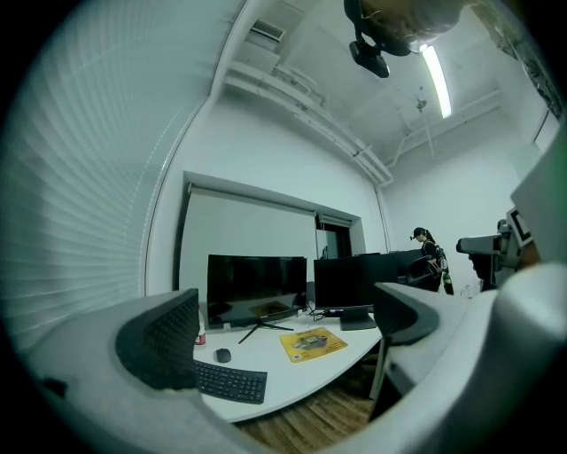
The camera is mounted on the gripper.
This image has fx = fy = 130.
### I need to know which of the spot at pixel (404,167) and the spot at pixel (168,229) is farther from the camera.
The spot at pixel (404,167)

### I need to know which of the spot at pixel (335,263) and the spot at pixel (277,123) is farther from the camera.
The spot at pixel (277,123)

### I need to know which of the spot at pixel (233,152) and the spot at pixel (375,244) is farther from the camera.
The spot at pixel (375,244)

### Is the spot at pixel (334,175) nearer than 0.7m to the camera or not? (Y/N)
N

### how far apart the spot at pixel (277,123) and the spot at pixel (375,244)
2.24m

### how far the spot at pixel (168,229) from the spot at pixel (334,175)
1.87m

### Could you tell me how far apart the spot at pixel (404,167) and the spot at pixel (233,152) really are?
3.30m

